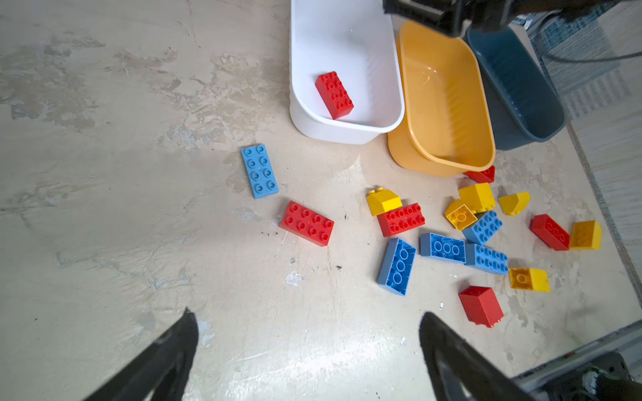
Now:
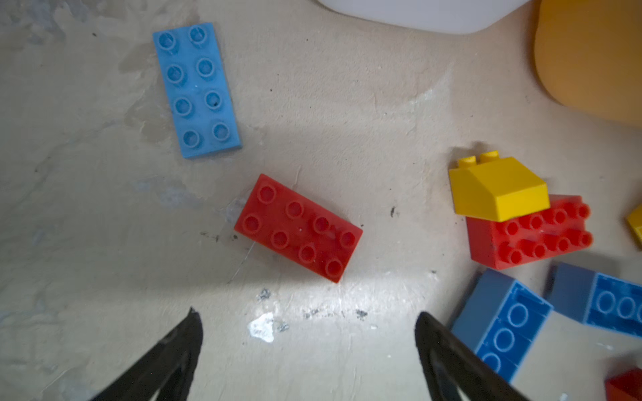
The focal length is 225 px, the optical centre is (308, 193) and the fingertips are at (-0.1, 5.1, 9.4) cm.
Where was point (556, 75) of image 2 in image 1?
[400, 157]
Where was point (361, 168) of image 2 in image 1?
[329, 198]
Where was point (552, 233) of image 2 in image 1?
[409, 218]
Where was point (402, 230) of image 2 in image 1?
[350, 225]
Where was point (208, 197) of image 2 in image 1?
[263, 215]
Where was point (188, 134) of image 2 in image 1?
[258, 186]
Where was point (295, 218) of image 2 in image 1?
[306, 216]
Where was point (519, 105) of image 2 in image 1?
[389, 169]
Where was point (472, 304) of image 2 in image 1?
[386, 255]
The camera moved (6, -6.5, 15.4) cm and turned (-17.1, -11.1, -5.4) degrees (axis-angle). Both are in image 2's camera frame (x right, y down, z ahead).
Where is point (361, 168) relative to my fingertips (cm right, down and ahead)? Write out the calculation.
In image 1: (329, 198)
Lens distortion: small
Corrected for the turn = (329, 198) rotated by (17.1, 11.1, 5.4) degrees = (379, 132)
Shift in y = 132 - 168 = -36 px
Pixels from centre = 132 - 193 = -61 px
Depth = (focal length * move down - pixels from centre * move ahead) / shift = (225 * (-6.5) - (-61) * 15.4) / (-36) = (-1462.5 - (-939.4)) / (-36) = -523.1 / (-36) = 14.5 cm
Right of the camera = (x - centre x) * depth / focal length = (361 - 308) * 14.5 / 225 = 3.4 cm
Down from the camera = (y - centre y) * depth / focal length = (168 - 193) * 14.5 / 225 = -1.6 cm
Offset = (right, down, depth) - fingertips = (3.4, -1.6, 14.5) - (-0.1, 5.1, 9.4) = (3.5, -6.7, 5.1) cm
Between the fingers? no
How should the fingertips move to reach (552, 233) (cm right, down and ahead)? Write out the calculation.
In image 1: (409, 218)
Lens distortion: small
Corrected for the turn = (409, 218) rotated by (17.1, 11.1, 5.4) degrees = (468, 162)
Shift in x = 468 - 552 = -84 px
Pixels from centre = 468 - 308 = 160 px
Depth = (focal length * move right - pixels from centre * move ahead) / shift = (225 * 6 - 160 * 15.4) / (-84) = (1350 - 2464) / (-84) = -1114 / (-84) = 13.3 cm
Right of the camera ≈ 14.5 cm
Down from the camera ≈ 2.2 cm
Offset = (right, down, depth) - fingertips = (14.5, 2.2, 13.3) - (-0.1, 5.1, 9.4) = (14.6, -2.9, 3.9) cm
Between the fingers? no
